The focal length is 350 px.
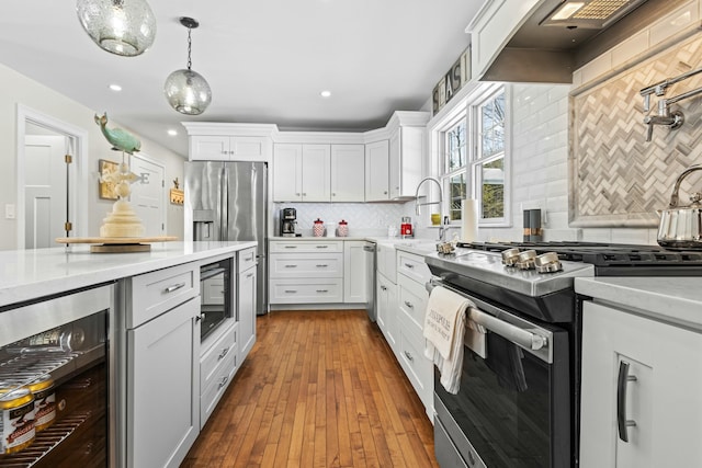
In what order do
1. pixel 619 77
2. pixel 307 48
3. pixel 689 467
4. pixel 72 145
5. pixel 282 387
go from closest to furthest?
pixel 689 467 < pixel 619 77 < pixel 282 387 < pixel 307 48 < pixel 72 145

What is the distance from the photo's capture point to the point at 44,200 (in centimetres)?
424

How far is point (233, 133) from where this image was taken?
178 inches

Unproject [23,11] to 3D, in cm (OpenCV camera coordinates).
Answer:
(-235, -160, 253)

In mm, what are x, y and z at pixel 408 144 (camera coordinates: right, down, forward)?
(680, -1061, 4152)

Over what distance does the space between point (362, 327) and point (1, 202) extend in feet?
12.3

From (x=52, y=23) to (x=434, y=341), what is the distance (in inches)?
140

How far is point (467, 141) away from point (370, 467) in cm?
251

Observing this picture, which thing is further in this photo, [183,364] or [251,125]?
[251,125]

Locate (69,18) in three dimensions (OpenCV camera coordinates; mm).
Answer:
(-2094, -1609, 2619)

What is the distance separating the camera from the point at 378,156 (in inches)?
187

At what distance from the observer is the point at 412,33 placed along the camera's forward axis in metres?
2.75

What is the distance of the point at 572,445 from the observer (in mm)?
718

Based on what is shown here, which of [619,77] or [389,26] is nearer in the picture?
[619,77]

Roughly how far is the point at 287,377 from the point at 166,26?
2759mm

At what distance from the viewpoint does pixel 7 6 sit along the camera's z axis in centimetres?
246

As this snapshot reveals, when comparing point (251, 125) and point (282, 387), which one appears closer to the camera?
point (282, 387)

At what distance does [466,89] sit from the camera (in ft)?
9.14

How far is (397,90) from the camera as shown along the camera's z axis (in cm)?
387

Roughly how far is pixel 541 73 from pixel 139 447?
204 cm

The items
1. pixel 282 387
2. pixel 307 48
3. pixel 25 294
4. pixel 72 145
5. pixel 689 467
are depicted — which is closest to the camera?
pixel 689 467

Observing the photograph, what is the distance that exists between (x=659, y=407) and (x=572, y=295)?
226 mm

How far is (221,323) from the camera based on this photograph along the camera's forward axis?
6.82 feet
